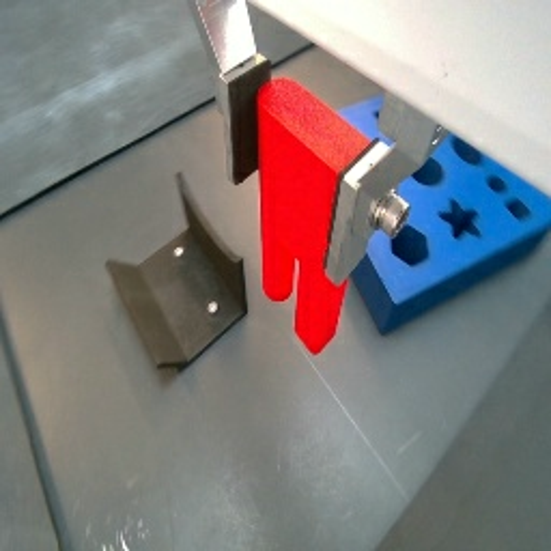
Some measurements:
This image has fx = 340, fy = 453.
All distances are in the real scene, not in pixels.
The point at (326, 147) and the point at (513, 194) sit about 377mm from each other.
From the lens, the point at (336, 235) is about 122mm away.
Depth comparison of the point at (52, 489) and the point at (513, 194): the farther is the point at (513, 194).
Of the point at (326, 147) and the point at (147, 496), the one nearer the lens is the point at (326, 147).
The point at (287, 485) sits 302mm from the camera.
In this image, the depth of the point at (283, 315) is roughly 380mm.
